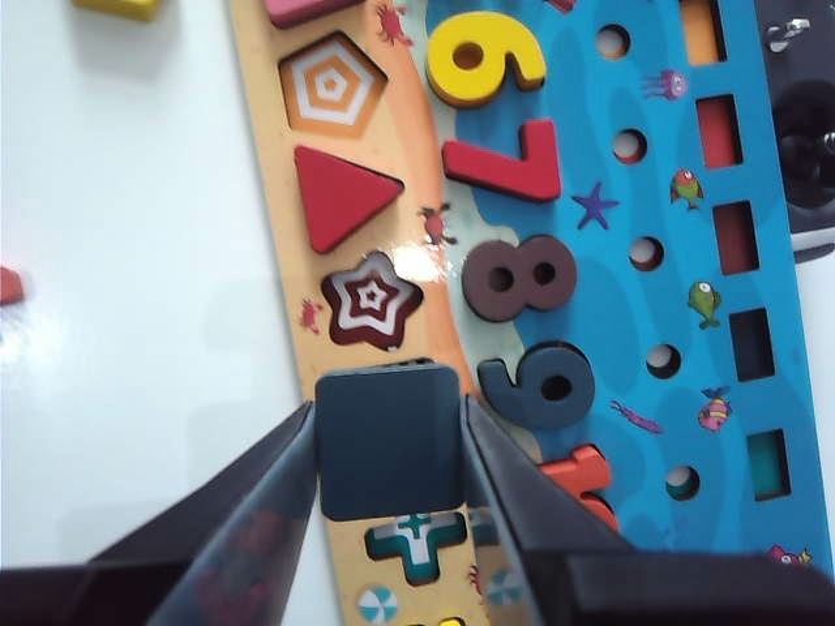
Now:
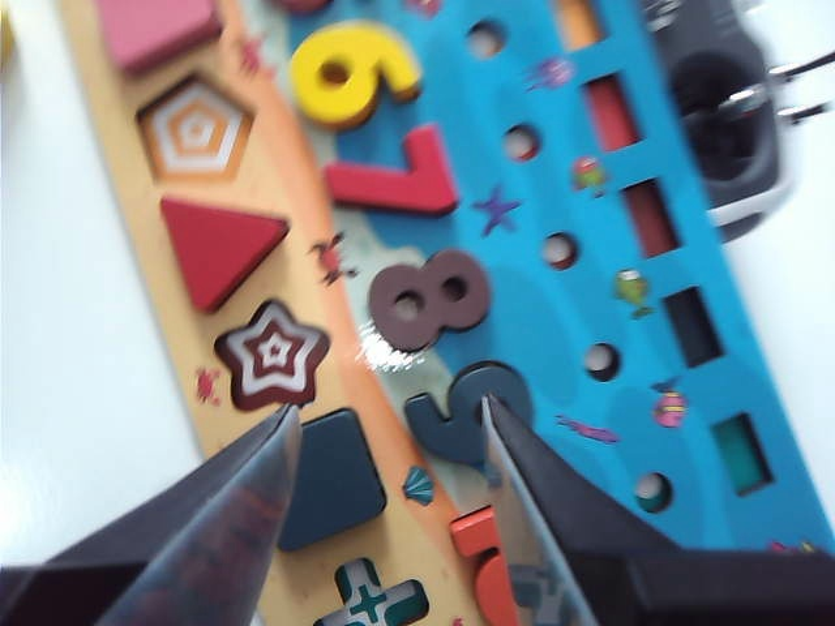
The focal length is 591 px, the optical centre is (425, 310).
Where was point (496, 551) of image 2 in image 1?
hidden
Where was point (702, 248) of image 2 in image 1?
[775, 273]
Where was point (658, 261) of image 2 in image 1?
[733, 279]
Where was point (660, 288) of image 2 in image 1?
[730, 305]
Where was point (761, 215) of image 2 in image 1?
[833, 247]
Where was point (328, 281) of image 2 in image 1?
[430, 243]
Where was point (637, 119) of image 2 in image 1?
[739, 142]
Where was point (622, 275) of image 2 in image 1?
[698, 286]
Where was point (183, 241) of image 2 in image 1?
[309, 188]
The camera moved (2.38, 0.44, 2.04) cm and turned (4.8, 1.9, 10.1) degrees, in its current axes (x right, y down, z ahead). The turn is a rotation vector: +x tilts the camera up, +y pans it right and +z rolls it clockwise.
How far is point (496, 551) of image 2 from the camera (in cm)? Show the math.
Match in image 1: hidden, so can't triangulate
Estimated depth ≈ 19.1 cm
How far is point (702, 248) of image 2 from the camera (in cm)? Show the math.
Match in image 1: (775, 273)
Lens distortion: small
With the camera's turn undone = (775, 273) rotated by (-4.8, -1.9, -10.1) degrees = (740, 265)
Disparity in x = 740 - 702 = 38 px
Pixels from centre = 740 - 425 = 315 px
Depth = (focal length × move right - pixels from centre × move ahead) / disparity = (591 × 2.38 - 315 × 2.04) / 38 = (1406.58 - 642.6) / 38 = 763.98 / 38 = 20.1 cm
